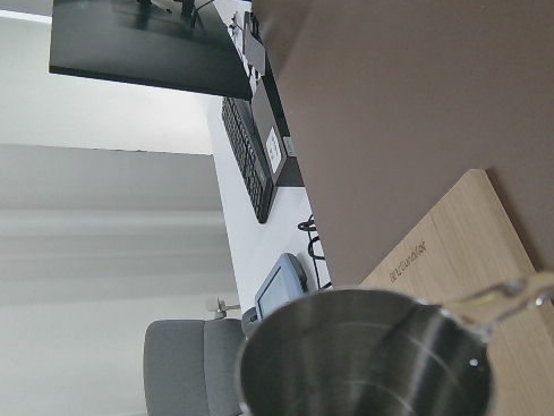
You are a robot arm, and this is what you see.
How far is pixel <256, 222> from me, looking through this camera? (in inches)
50.5

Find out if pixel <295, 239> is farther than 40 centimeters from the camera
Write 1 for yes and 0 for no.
1

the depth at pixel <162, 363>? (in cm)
219.2

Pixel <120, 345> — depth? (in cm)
250.3

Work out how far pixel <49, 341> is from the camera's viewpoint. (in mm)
2403

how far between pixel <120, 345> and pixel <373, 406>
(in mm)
2467

